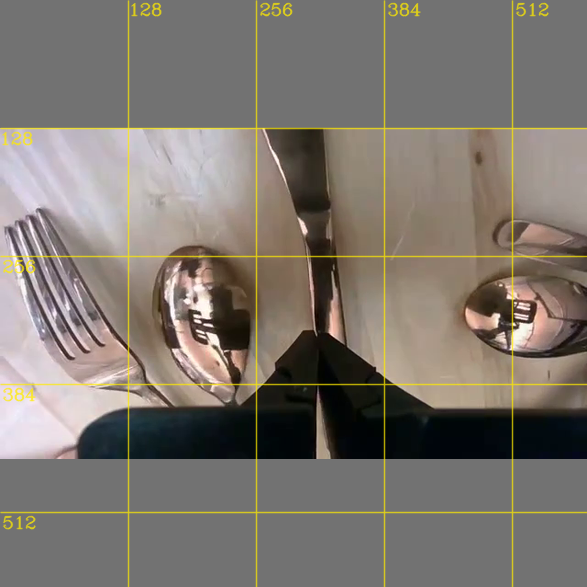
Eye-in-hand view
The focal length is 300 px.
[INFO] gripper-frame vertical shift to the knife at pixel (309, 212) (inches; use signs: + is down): -2
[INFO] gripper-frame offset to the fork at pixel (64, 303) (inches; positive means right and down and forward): -3, -1, +0
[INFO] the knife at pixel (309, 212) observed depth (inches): 4
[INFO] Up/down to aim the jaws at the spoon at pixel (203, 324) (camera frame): up
